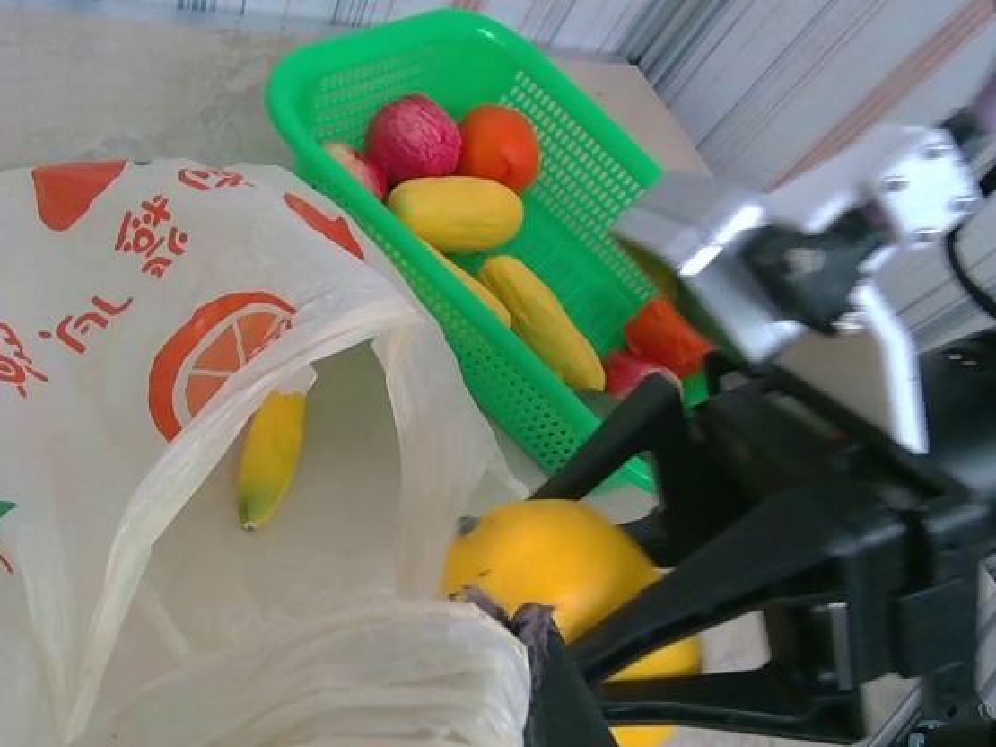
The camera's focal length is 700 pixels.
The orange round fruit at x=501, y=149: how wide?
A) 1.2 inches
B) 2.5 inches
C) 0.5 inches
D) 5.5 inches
B)
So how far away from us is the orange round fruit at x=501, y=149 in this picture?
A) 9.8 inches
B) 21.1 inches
B)
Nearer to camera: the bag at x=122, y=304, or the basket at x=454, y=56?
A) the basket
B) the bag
B)
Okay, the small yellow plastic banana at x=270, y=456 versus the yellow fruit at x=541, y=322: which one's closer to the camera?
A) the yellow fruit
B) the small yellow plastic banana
B)
